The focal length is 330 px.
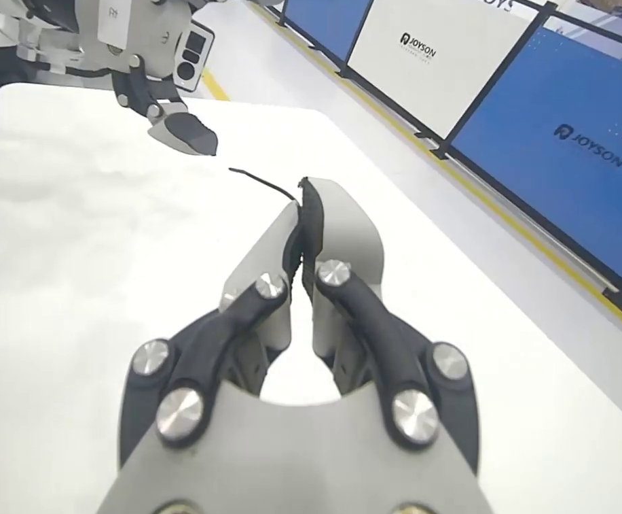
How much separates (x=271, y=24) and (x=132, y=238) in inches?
143.18

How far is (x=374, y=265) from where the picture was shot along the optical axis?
9.8cm

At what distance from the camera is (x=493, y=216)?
78.82 inches

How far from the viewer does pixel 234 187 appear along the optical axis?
43.4 cm

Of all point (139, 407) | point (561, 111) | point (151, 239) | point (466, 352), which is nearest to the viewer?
point (139, 407)

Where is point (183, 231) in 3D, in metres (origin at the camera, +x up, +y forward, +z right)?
(0.033, 0.358, -0.148)

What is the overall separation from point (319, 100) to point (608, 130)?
1.760 meters

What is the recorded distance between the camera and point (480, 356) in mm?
399

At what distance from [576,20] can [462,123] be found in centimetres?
79.2

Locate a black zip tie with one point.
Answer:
(265, 182)

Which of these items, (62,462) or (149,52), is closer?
(149,52)

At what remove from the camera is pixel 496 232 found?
1.910 meters

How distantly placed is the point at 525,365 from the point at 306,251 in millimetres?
428

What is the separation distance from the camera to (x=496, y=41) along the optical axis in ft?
5.907

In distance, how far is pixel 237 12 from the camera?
2870mm

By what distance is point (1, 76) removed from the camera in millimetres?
1245

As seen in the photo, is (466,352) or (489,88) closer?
(466,352)

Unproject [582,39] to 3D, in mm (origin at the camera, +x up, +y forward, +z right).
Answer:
(1212, 1527, 1515)
